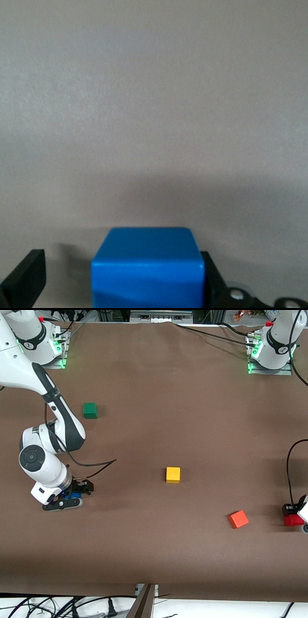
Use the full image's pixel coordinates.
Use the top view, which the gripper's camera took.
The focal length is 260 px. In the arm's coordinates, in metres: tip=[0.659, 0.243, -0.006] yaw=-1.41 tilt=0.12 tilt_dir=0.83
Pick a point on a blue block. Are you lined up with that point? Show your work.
Blue block: at (148, 274)
Going straight down, the gripper lands at: (123, 258)
Offset right in the picture ≈ 0.018 m
Offset up in the picture ≈ 0.012 m, after correcting for the viewing angle (in raw pixels, the point is below the landing spot)
Picture right, in the arm's axes = (cos(yaw), sin(yaw)) = (cos(-1.41), sin(-1.41)) = (0.160, -0.987)
Picture up, in the arm's axes = (-sin(yaw), cos(yaw)) = (0.987, 0.160)
Move = offset right × picture right + offset up × picture up = 0.018 × (0.160, -0.987) + 0.012 × (0.987, 0.160) = (0.015, -0.016) m
Target = tip + move = (0.659, 0.243) + (0.015, -0.016) = (0.674, 0.227) m
Distance to move = √(0.015² + (-0.016)²) = 0.022 m
Lined up (within 0.02 m)? 0.022 ≥ 0.02, so no
